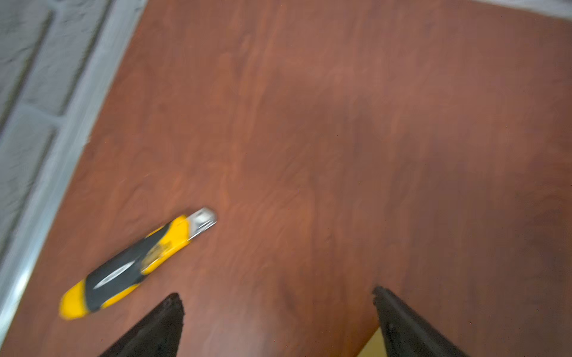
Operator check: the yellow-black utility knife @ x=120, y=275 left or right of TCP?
Left.
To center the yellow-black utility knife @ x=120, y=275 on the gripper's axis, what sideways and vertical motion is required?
15.6 cm left, 7.4 cm down.
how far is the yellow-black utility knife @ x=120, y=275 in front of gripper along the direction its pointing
About 7.3 cm.
